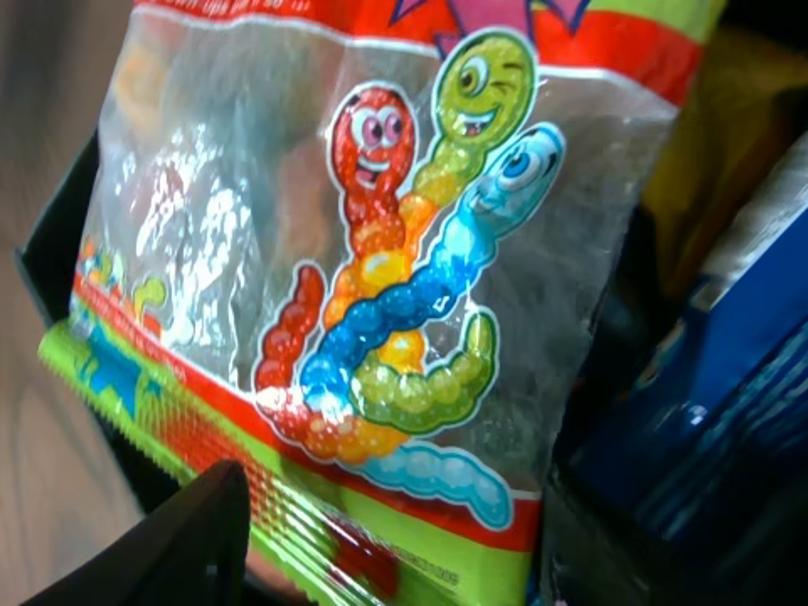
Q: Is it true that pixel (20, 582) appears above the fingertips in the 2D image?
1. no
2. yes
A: 1. no
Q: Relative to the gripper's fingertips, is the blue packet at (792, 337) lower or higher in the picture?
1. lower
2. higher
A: 2. higher
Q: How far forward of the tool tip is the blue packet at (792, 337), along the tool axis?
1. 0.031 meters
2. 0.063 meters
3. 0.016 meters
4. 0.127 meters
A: 3. 0.016 meters
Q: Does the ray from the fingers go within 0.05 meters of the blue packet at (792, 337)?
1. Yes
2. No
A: 2. No
